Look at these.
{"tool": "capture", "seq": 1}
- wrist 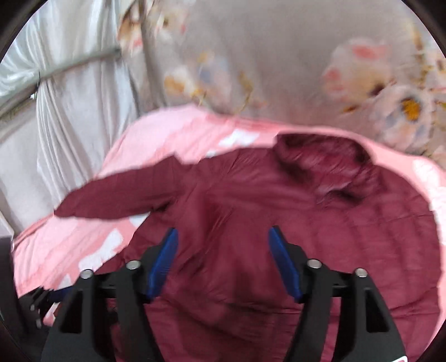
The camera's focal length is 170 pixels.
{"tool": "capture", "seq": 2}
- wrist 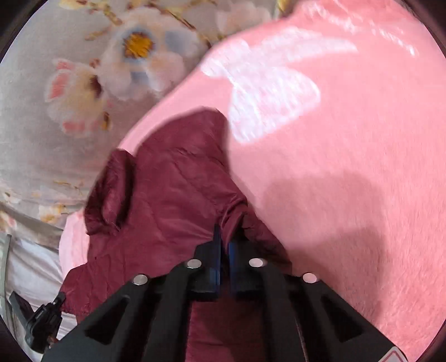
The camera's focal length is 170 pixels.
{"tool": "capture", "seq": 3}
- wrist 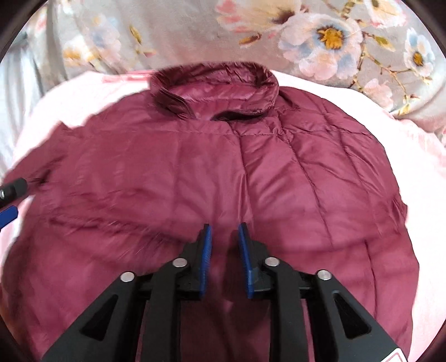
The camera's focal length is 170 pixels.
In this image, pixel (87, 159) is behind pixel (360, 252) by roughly eight centimetres.
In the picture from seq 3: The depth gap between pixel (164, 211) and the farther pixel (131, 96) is thirteen centimetres.
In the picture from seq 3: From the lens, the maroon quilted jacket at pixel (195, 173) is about sixteen centimetres away.
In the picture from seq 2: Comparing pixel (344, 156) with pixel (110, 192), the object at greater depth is pixel (110, 192).
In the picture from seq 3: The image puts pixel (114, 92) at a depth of thirty-four centimetres.
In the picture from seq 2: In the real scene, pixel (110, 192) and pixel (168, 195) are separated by twenty-five centimetres, point to point.
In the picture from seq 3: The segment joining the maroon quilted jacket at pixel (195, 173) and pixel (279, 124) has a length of twelve centimetres.
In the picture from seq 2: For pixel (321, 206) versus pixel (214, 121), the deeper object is pixel (214, 121).
